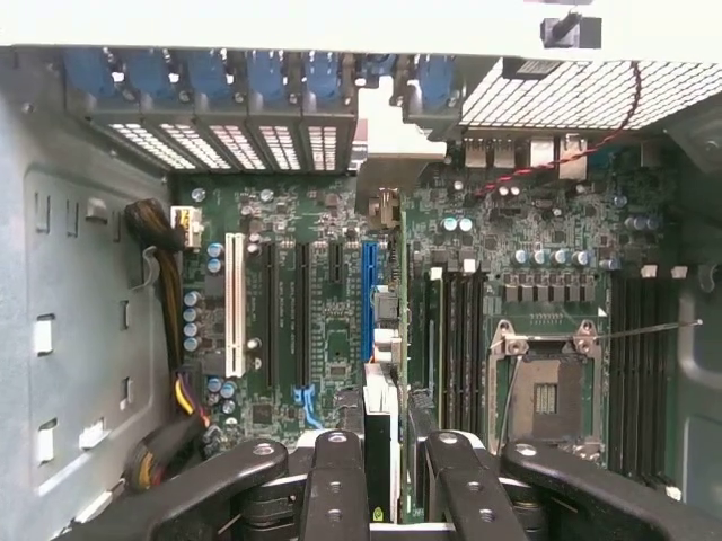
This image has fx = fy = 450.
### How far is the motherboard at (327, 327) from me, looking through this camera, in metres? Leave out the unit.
0.280

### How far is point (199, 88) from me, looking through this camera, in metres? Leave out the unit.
0.157

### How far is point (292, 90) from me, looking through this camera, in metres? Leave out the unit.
0.168

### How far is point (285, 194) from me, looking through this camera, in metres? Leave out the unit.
0.278

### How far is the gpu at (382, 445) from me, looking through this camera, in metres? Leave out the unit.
0.129

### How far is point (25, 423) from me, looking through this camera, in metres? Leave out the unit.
0.145

